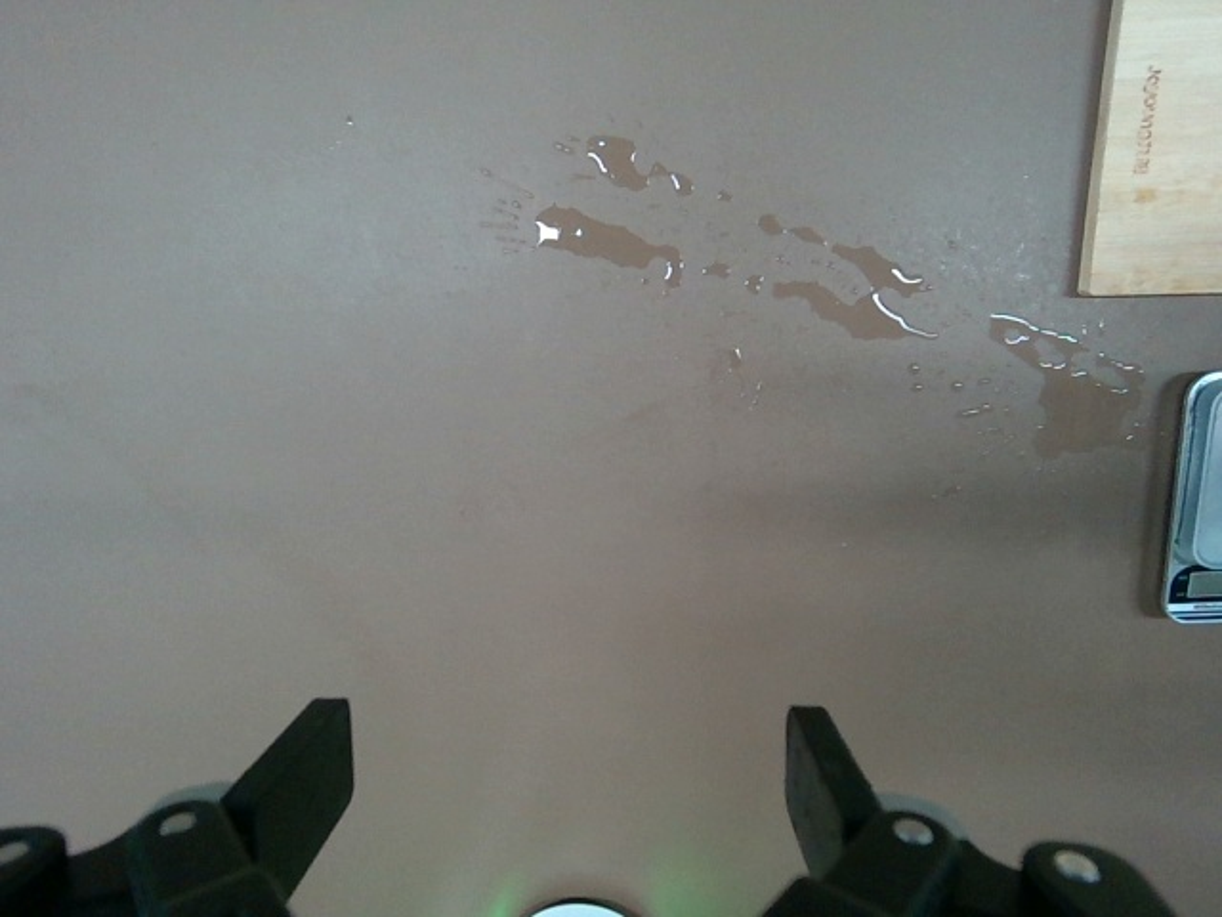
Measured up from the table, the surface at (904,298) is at 0.0 centimeters.
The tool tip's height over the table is 43.8 centimeters.
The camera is 58.3 centimeters above the table.
